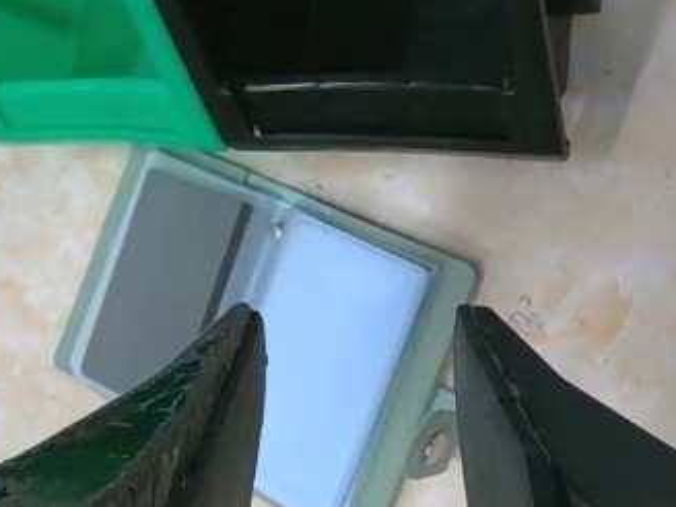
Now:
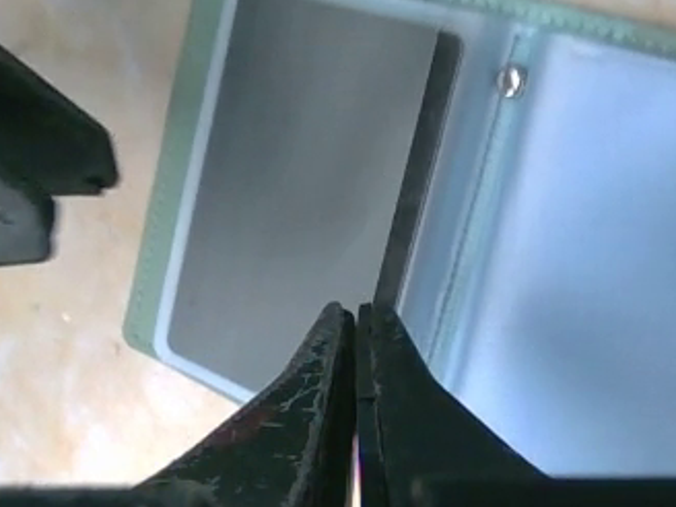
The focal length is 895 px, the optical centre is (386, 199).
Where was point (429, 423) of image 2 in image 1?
on the gripper
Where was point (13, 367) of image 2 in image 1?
out of view
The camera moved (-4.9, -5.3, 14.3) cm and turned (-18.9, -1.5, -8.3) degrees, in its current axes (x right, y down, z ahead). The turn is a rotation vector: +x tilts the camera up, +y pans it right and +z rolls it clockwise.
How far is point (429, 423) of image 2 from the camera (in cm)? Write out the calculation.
Same point in image 1: it moves with the camera, so can't triangulate
Estimated depth ≈ 9.3 cm
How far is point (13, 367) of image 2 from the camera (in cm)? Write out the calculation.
Same point in image 1: out of view, so can't triangulate
Estimated depth ≈ 25.4 cm
